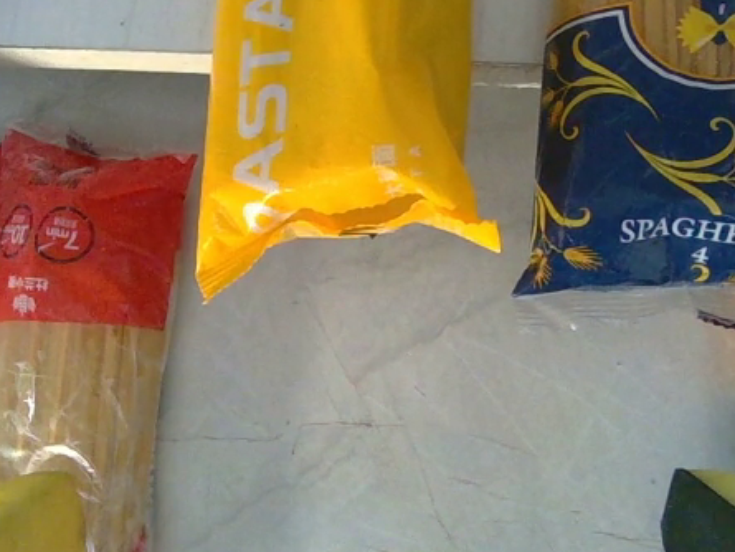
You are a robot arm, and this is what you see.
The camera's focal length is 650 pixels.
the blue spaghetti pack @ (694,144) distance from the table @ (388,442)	149 mm
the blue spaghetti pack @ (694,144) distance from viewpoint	154 mm
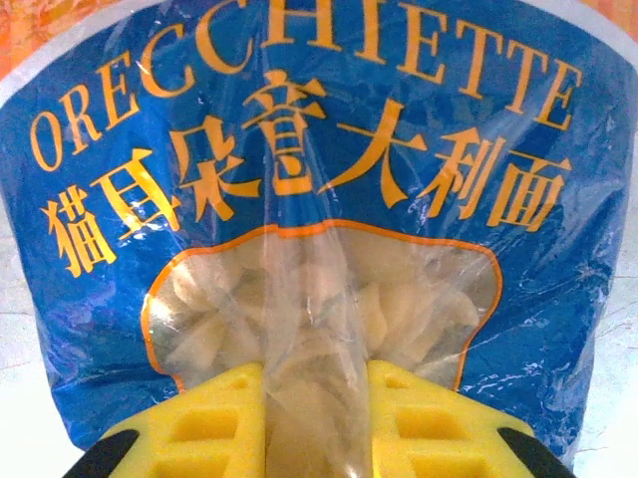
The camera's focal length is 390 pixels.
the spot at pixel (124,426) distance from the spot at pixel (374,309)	55 mm
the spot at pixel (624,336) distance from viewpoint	132 mm
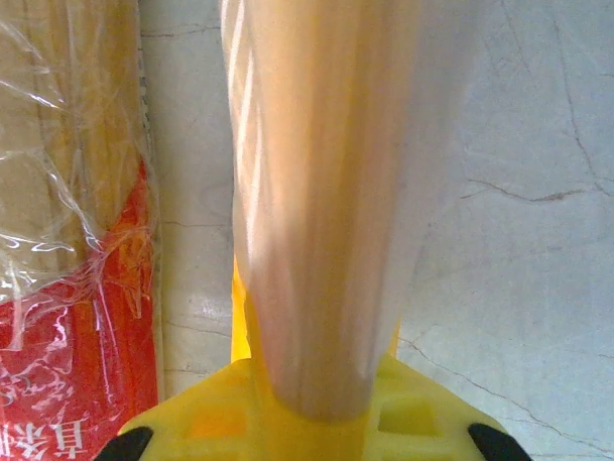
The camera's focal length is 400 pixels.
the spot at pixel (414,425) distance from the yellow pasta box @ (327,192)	41 mm
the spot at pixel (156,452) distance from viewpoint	55 mm
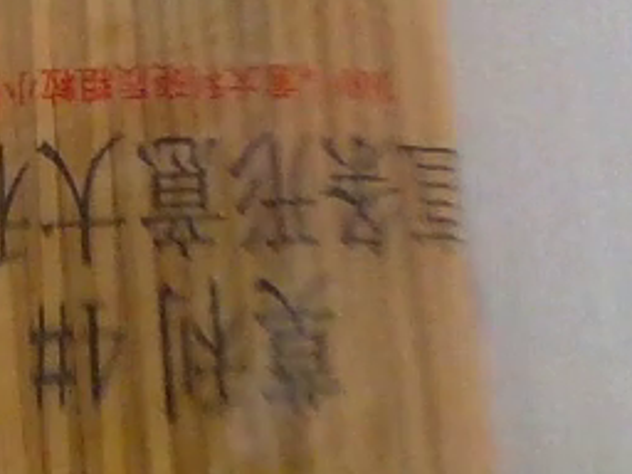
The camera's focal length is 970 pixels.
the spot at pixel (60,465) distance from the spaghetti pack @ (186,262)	26 mm
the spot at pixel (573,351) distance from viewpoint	142 mm
